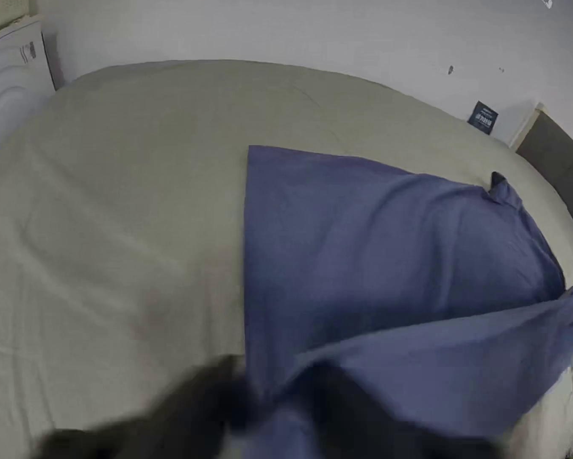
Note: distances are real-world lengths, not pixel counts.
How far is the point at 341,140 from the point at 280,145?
0.108 metres

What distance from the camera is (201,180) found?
0.824ft

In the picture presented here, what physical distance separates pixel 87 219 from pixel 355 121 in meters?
0.459

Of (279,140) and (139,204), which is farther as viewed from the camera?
(279,140)

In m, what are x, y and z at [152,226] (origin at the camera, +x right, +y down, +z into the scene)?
(-0.125, -0.006, 0.203)

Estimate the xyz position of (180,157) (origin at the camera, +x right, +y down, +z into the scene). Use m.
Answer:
(-0.129, -0.093, 0.272)

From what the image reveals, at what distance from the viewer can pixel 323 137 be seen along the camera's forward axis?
14.07 inches

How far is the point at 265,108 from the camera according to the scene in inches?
15.69

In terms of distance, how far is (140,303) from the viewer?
15.8 cm

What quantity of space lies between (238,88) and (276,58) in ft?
1.435

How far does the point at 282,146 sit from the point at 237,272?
0.653 feet

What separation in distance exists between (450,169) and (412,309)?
36.7 cm

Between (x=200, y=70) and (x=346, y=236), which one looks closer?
(x=346, y=236)

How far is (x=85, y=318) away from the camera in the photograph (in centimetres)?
13.8

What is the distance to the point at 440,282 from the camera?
0.206 meters

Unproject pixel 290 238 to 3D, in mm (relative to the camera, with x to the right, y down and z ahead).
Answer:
(4, 7, 209)

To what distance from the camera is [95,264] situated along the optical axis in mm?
168

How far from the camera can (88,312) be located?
141 mm

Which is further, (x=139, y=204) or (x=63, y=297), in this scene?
(x=139, y=204)

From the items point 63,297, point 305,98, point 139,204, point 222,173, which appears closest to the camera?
point 63,297

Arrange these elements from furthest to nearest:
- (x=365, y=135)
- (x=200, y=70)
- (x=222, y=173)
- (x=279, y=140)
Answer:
1. (x=200, y=70)
2. (x=365, y=135)
3. (x=279, y=140)
4. (x=222, y=173)

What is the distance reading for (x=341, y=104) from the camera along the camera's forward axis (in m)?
0.490

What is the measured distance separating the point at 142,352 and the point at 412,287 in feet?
0.760
